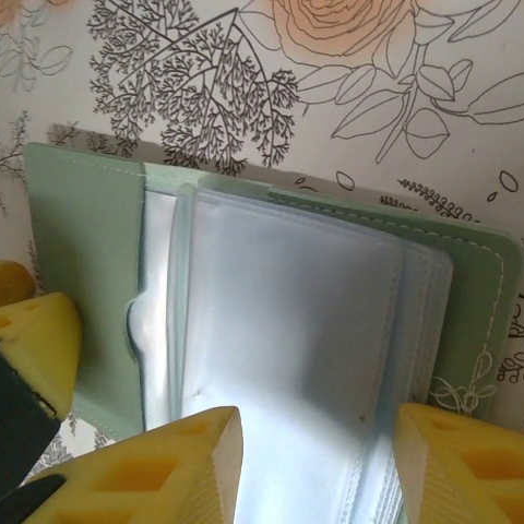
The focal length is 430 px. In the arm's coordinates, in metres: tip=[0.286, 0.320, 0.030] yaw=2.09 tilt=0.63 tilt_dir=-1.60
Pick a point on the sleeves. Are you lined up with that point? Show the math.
Sleeves: pixel (289, 317)
Going straight down, the gripper lands at: (338, 408)
Gap right in the image: about -0.012 m
Gap up in the image: about 0.021 m
Image right, in the arm's axes = (cos(yaw), sin(yaw)) = (cos(2.09), sin(2.09)) = (-0.496, 0.868)
Image up, in the arm's axes = (-sin(yaw), cos(yaw)) = (-0.868, -0.496)
Move = gap right * image right + gap up * image up = -0.012 * (-0.496, 0.868) + 0.021 * (-0.868, -0.496) = (-0.012, -0.021) m
New position = tip + move = (0.286, 0.320) + (-0.012, -0.021) = (0.274, 0.299) m
Length of the move = sqrt((-0.012)^2 + (-0.021)^2) = 0.024 m
Lined up (within 0.02 m)? 0.024 >= 0.02, so no
